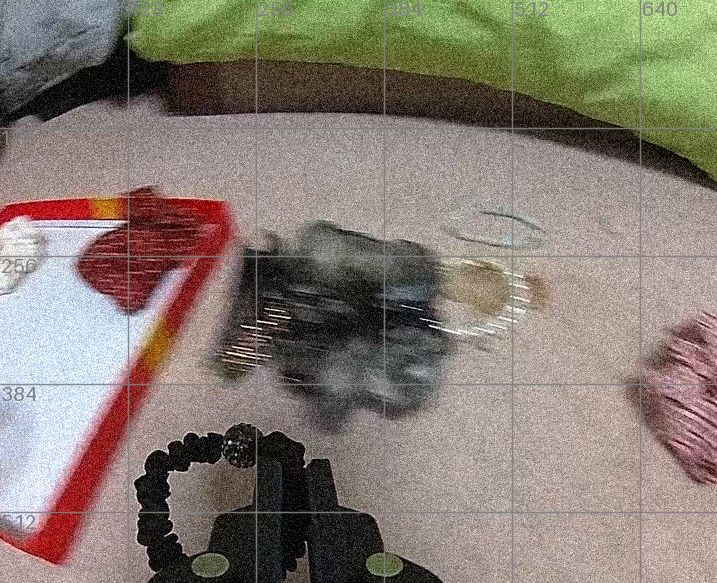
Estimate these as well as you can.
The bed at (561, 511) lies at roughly 0.20 m from the camera.
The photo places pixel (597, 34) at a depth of 0.31 m.
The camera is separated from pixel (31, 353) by 0.27 m.
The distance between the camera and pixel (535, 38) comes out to 0.34 m.
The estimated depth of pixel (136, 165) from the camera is 0.45 m.
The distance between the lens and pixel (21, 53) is 0.47 m.
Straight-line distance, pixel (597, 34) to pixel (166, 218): 0.38 m.
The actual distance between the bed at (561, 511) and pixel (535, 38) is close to 0.35 m.
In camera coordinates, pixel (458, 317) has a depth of 0.28 m.
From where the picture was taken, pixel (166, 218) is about 0.31 m away.
